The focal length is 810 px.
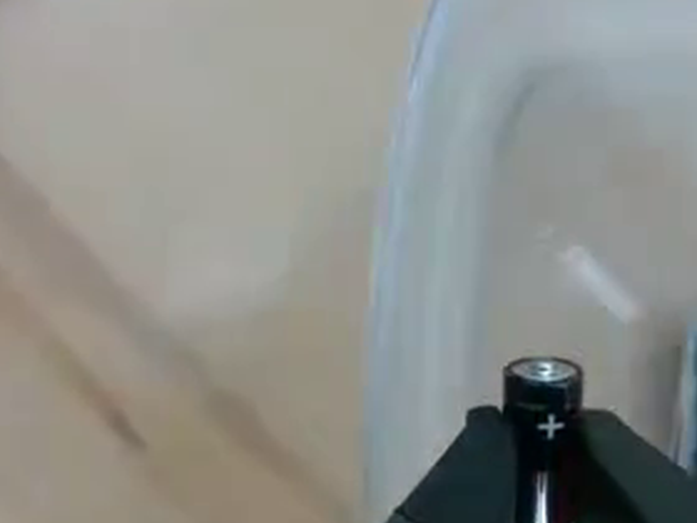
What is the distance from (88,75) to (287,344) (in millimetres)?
65

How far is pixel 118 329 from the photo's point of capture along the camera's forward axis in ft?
0.555

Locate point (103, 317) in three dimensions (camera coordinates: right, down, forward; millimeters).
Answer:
(-47, 11, 169)

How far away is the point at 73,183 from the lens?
0.171 metres

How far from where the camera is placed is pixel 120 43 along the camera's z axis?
0.170 meters

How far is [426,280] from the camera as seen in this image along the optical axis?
0.162m

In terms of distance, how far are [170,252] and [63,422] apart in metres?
0.040

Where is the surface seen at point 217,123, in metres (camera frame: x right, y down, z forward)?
(-0.025, -0.027, 0.167)

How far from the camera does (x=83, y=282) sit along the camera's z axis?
0.170 metres

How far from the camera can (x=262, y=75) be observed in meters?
0.167

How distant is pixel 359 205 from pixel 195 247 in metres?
0.033

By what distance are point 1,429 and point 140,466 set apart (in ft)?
0.093

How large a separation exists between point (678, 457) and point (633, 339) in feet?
0.085

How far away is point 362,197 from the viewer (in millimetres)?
164

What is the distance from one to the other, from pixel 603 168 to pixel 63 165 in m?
0.107

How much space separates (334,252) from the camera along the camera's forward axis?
0.164m

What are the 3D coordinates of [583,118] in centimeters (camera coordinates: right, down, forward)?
(4.7, -2.9, 15.9)

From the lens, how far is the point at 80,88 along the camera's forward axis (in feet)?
0.560
